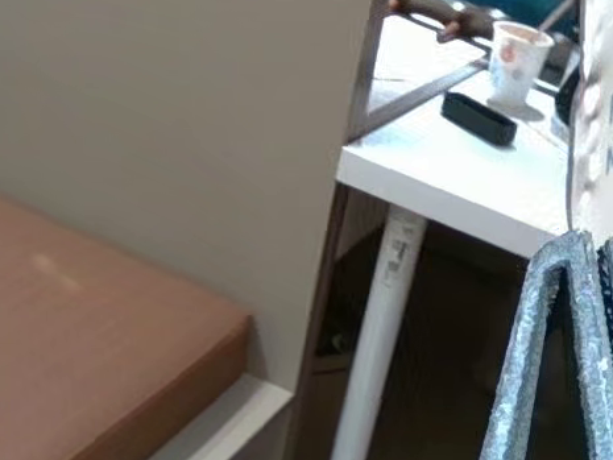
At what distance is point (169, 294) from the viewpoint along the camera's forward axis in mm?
936

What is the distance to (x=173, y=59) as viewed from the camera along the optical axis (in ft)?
2.912

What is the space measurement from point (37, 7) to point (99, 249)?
9.69 inches

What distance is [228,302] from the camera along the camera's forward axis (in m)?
0.949

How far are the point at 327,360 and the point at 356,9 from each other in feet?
2.007

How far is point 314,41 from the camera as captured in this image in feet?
2.637

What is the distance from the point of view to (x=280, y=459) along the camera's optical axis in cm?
101.8

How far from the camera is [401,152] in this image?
0.844 m

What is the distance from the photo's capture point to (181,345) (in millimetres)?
867

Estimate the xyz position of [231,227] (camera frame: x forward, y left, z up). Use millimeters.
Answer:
(927, 71, 1)

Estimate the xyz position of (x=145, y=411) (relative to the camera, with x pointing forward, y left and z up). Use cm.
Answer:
(80.1, 13.6, -16.1)

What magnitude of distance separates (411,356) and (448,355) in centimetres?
8.8

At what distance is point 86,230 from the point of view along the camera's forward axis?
102.4 cm

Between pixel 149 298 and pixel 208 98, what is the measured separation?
0.688ft

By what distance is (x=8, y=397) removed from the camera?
0.764 metres

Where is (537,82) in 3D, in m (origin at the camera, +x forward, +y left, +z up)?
(1.076, -0.290, 0.189)

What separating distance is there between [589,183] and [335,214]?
71.1 cm
